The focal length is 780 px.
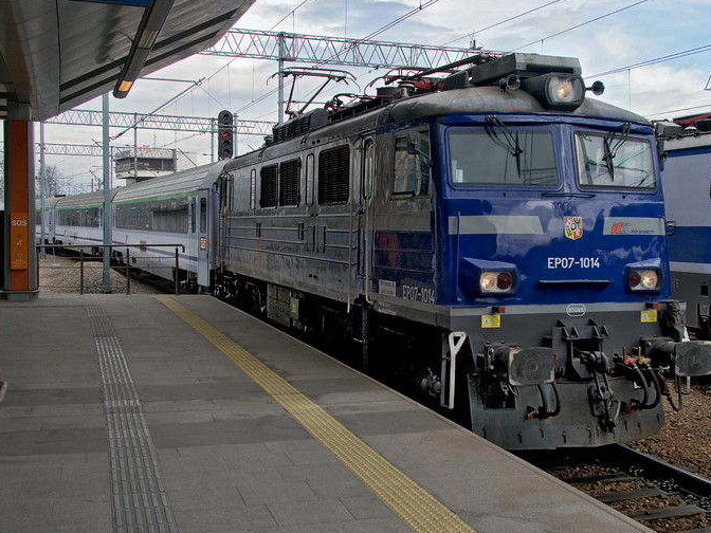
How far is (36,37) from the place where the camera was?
10284mm

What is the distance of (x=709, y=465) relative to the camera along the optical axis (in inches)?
281

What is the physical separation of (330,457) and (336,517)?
3.72 feet

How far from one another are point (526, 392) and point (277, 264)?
6.38 metres

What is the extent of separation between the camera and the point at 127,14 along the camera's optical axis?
400 inches

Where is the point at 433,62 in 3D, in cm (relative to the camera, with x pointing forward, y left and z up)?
(2718, -272, 711)

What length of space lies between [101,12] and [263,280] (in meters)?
5.21

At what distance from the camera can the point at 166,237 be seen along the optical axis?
23.9m

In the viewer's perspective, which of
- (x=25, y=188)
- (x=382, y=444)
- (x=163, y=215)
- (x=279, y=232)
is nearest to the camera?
(x=382, y=444)

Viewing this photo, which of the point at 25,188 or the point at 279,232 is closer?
the point at 279,232

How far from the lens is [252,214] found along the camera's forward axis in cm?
1383

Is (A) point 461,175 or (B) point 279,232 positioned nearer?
(A) point 461,175

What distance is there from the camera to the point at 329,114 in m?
10.5

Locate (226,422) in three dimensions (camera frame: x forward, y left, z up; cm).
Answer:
(662, 107, -130)

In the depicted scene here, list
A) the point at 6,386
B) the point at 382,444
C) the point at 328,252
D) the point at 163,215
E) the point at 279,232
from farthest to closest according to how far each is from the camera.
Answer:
the point at 163,215, the point at 279,232, the point at 328,252, the point at 6,386, the point at 382,444

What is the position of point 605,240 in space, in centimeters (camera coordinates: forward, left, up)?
(707, -229, 24)

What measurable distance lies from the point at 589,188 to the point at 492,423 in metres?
2.34

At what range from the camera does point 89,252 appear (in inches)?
1483

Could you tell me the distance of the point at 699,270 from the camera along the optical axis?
11.3m

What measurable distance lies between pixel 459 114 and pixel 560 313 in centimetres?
198

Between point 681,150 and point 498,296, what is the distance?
21.8ft

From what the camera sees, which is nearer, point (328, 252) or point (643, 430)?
point (643, 430)

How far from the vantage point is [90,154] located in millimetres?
57020
